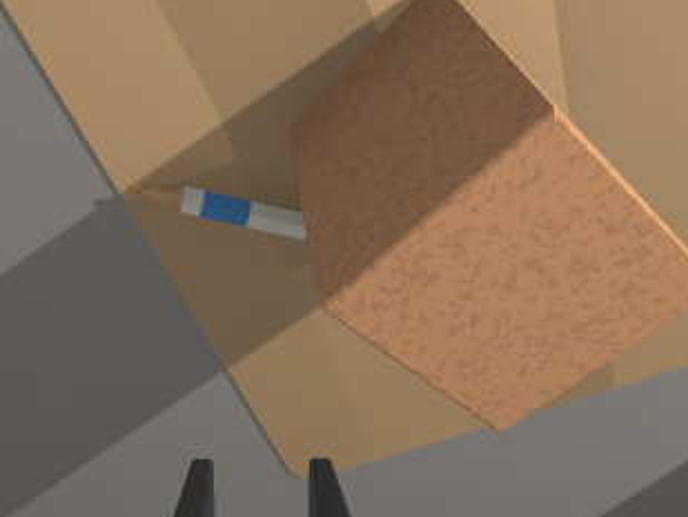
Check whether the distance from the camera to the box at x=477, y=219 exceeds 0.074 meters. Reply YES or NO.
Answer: YES
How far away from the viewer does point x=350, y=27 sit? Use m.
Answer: 0.223
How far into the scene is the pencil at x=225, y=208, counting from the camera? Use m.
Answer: 0.242
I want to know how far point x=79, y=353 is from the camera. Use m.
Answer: 0.282
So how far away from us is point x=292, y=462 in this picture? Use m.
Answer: 0.336
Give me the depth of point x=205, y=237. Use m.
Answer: 0.258
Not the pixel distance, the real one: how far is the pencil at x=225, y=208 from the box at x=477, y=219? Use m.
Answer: 0.109
